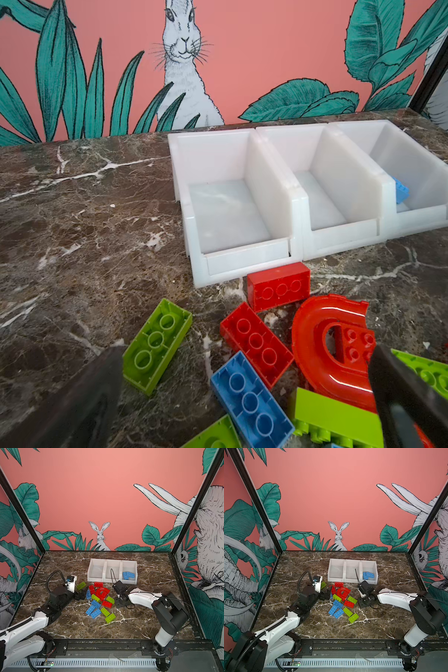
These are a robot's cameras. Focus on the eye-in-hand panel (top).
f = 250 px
Measured at the fingertips, my distance to the upturned blue brick @ (250, 399) is 132 millimeters.
The TCP must translate sideways to align with the red arch @ (322, 349), by 74 millimeters right.
Depth-wise, along the approach, the lone lime brick @ (157, 340) lies in front of the fingers by 92 millimeters.
The lateral shift required before the jaws line up with the lone lime brick @ (157, 340) is 74 millimeters left.
In the gripper's forward direction, the gap from the tips to the red arch @ (322, 349) measures 91 millimeters.
